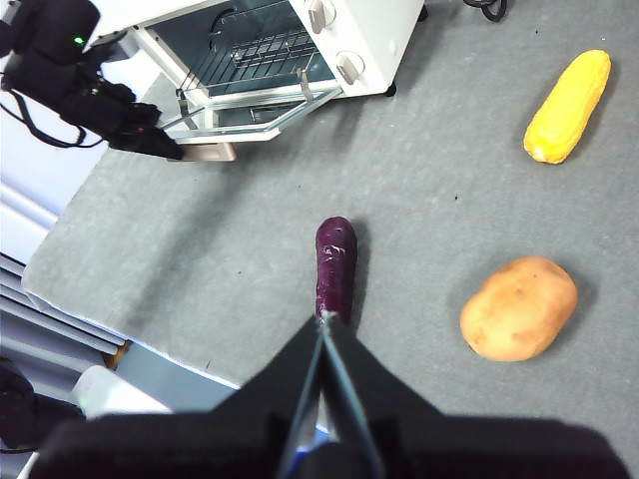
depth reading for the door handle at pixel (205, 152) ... 22.8 in
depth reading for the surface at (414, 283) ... 17.3 in
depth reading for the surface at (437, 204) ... 18.6 in
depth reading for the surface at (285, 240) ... 21.9 in
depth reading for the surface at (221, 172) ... 27.4 in
